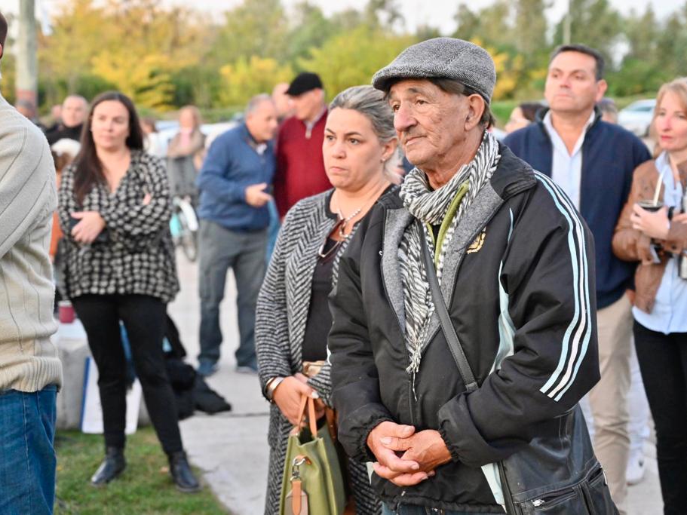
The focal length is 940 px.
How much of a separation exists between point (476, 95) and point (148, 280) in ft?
9.16

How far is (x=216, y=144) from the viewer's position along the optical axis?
799 centimetres

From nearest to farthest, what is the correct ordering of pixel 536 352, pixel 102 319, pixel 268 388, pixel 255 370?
pixel 536 352 < pixel 268 388 < pixel 102 319 < pixel 255 370

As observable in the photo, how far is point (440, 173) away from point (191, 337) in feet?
22.1

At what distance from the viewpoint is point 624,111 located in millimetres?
35895

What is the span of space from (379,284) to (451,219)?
0.27m

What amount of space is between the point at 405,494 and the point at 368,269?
2.04 feet

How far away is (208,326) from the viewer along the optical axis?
25.4ft

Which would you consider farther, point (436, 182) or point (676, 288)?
point (676, 288)

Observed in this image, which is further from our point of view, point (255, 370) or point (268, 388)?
point (255, 370)

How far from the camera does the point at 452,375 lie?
2428 mm

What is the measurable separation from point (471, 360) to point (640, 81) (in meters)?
50.3

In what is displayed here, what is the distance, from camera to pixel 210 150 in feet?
26.2

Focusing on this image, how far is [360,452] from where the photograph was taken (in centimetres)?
265

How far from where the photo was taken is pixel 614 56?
57.0m

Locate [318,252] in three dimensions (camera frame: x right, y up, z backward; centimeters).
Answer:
(-9, 2, -351)

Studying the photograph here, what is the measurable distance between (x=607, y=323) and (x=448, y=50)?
248 cm

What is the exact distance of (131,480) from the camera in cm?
523

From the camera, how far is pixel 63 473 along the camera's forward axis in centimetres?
533

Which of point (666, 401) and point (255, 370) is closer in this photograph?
point (666, 401)

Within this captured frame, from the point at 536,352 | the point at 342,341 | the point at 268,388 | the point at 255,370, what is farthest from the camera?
the point at 255,370

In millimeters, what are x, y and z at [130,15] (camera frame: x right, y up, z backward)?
(-10070, 11422, -44393)

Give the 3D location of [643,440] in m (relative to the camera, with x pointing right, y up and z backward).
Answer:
(1.81, -1.10, -5.69)
